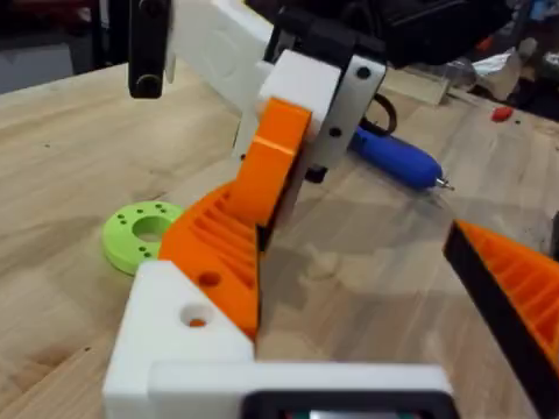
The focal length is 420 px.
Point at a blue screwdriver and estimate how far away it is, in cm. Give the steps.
Pixel: (397, 157)
Opposite edges: (395, 177), (411, 145)
Span in pixels = √((411 - 395)² + (177 - 145)²) = 36 px
Actual span ≈ 4.6 cm
Distance = focal length × actual span / span in pixels = 420 × 4.6 / 36 = 53.7 cm
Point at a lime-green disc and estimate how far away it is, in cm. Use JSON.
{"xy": [143, 232], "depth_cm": 40.1}
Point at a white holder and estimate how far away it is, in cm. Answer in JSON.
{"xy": [174, 338], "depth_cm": 10.7}
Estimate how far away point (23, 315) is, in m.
0.319
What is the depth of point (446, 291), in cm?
40.9
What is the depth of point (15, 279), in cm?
34.4
